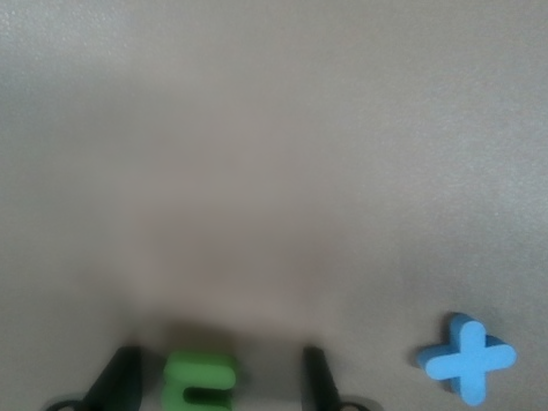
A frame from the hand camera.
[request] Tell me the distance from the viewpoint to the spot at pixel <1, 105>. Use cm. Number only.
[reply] 13.5
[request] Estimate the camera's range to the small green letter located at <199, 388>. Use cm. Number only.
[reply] 15.2
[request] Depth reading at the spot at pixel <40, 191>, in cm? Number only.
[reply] 13.9
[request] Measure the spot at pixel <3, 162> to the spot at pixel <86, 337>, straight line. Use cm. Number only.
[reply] 6.4
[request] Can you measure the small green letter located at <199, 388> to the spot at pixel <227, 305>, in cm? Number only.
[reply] 3.2
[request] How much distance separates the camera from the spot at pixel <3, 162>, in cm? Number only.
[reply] 13.7
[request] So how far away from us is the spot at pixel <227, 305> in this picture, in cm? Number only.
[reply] 14.8
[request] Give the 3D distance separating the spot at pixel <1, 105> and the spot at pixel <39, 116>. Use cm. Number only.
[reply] 1.2
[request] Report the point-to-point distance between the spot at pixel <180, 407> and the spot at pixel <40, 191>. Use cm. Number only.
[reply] 8.4
